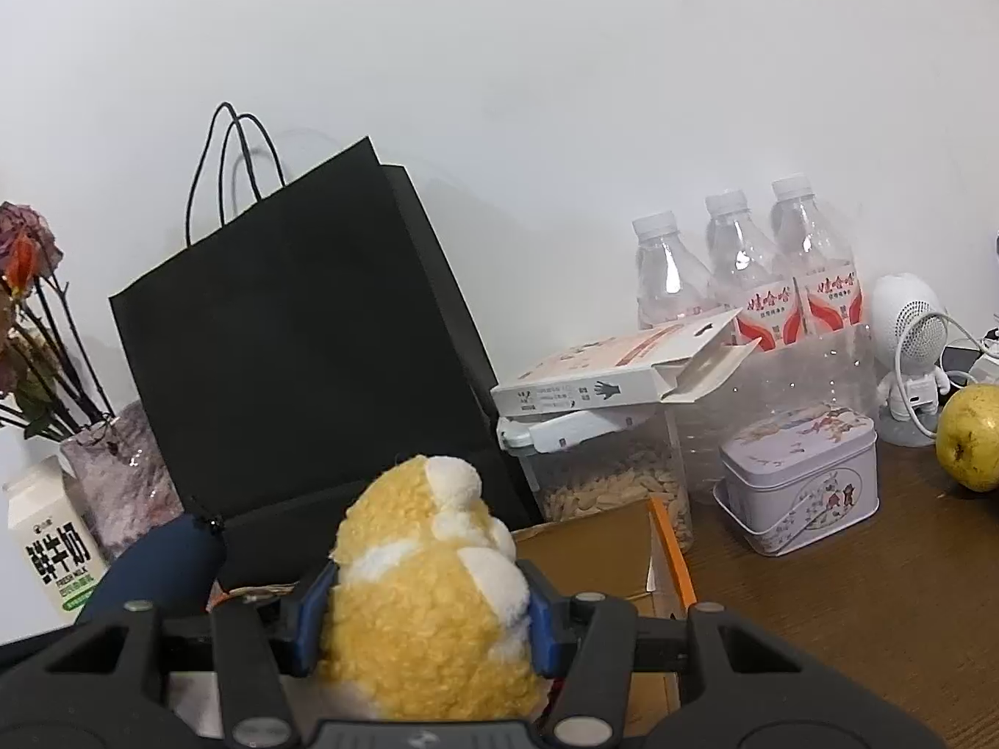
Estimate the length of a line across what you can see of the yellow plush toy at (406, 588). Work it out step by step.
Actual size ≈ 4.1 cm
Endpoints: (334, 588), (527, 588)
Size in the image = 527 - 334 = 193 px
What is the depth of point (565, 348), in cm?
42.0
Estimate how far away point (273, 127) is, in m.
0.412
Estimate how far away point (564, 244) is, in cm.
40.0
